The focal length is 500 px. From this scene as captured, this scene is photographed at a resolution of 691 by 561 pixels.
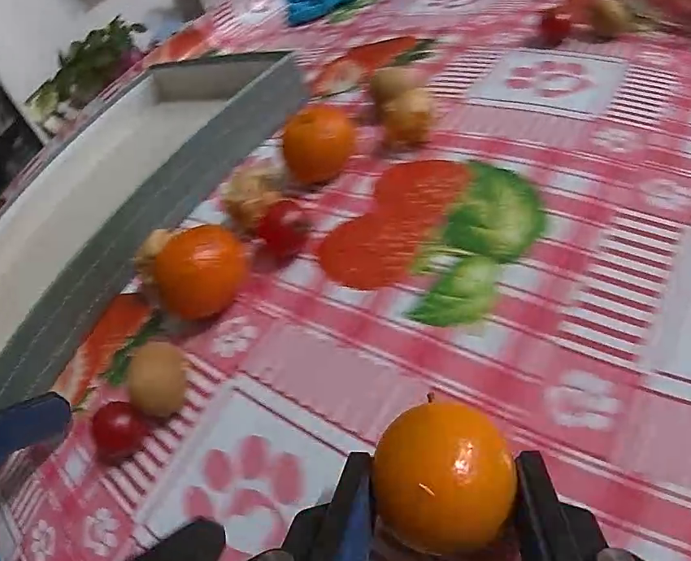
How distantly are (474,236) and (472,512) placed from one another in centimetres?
11.0

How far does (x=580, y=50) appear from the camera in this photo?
0.25 m

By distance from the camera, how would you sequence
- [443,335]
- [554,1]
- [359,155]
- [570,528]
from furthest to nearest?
[554,1]
[359,155]
[443,335]
[570,528]

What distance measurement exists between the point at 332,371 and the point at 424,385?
0.03 m

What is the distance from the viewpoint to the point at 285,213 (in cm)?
19.8

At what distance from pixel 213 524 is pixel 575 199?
171 mm

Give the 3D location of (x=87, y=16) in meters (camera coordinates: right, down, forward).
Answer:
(-1.009, -0.999, 1.510)

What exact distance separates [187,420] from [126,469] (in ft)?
0.11

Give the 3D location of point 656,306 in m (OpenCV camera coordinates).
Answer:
(0.095, 0.006, 0.133)

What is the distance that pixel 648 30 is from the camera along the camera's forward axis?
0.811 feet

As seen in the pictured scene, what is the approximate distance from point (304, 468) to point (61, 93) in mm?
1843

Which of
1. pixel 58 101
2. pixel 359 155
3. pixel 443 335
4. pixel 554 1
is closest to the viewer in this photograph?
pixel 443 335

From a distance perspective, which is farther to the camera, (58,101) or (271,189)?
(58,101)

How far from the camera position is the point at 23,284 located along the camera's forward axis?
0.31 m

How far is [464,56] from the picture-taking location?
0.28 m

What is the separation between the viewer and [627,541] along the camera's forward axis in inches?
3.73

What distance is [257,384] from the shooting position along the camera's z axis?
0.567ft

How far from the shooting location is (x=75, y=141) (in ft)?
1.25

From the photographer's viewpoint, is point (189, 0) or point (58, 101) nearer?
point (58, 101)

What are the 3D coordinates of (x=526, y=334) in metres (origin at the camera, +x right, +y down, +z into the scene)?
(0.055, 0.016, 0.145)

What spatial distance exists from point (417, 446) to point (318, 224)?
133 mm

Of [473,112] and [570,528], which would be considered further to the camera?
[473,112]

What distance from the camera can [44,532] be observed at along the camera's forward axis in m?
0.17
